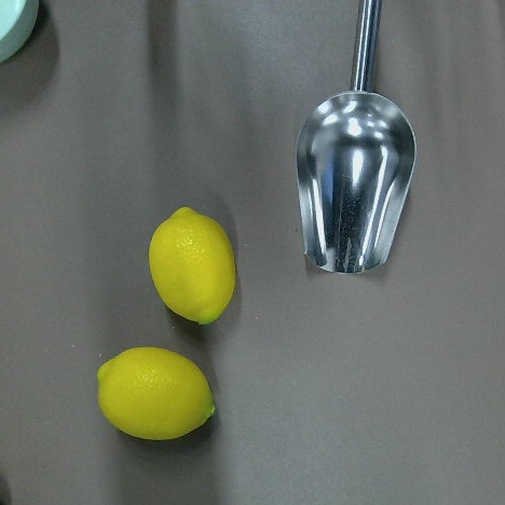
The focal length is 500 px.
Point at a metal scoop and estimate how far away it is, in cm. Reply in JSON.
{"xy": [355, 145], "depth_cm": 40.2}
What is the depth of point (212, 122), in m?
0.44
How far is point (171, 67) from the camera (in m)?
0.44
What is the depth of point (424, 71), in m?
0.45
